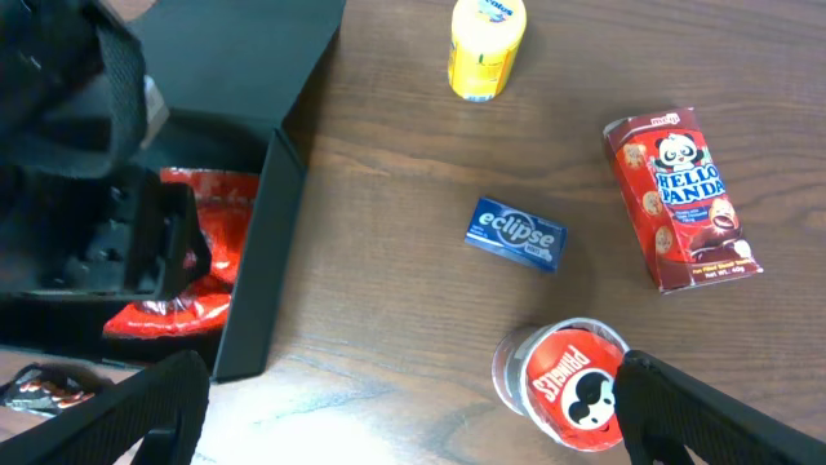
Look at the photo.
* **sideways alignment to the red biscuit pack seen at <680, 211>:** 21 cm right.
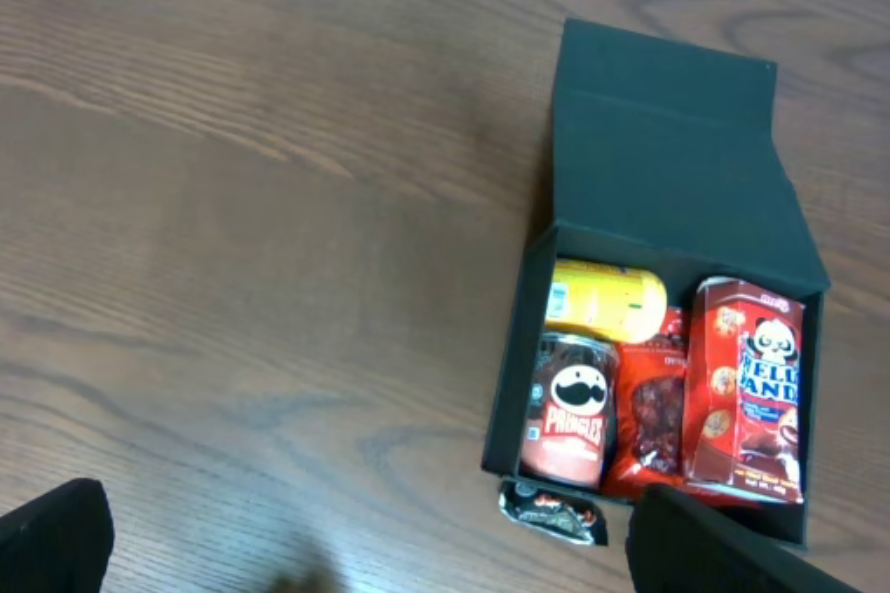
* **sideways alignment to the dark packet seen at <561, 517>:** 15 cm right.
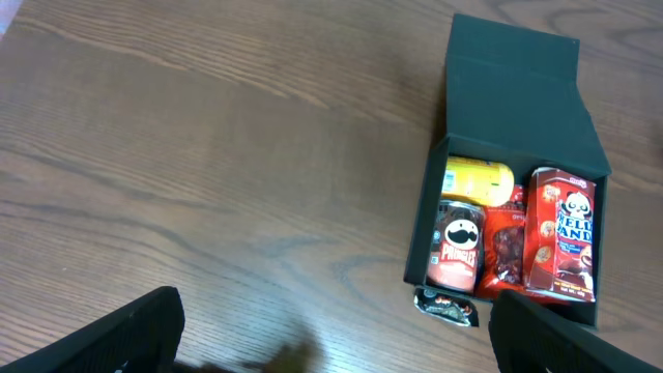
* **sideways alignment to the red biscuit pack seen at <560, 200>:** 26 cm right.
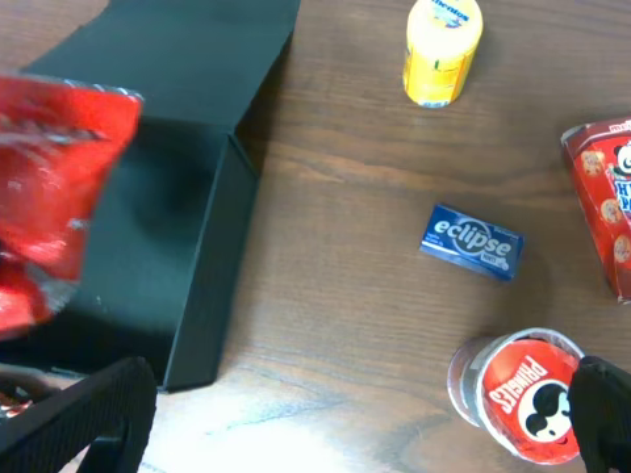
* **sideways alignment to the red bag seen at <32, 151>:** 16 cm left.
